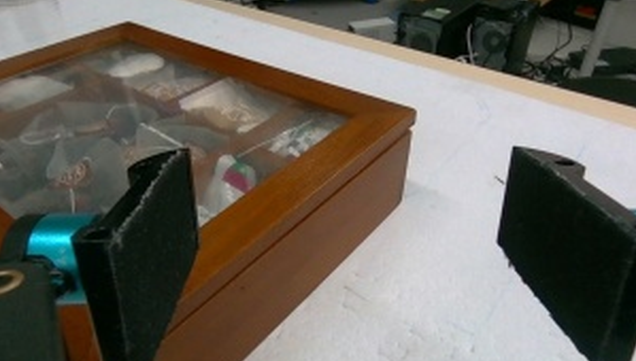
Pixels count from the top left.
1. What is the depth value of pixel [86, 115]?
0.266 meters
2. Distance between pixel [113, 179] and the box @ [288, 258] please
0.094 meters
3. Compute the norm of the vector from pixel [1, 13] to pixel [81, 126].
0.204 meters
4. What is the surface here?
It is a white tabletop with a light tan edge.
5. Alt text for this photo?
A robot gripper's black fingers reach toward a wooden box with a clear lid on a white table.
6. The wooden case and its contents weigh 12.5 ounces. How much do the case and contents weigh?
12.5 ounces
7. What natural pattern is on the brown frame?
Woodgrain
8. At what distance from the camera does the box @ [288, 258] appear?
0.196 meters
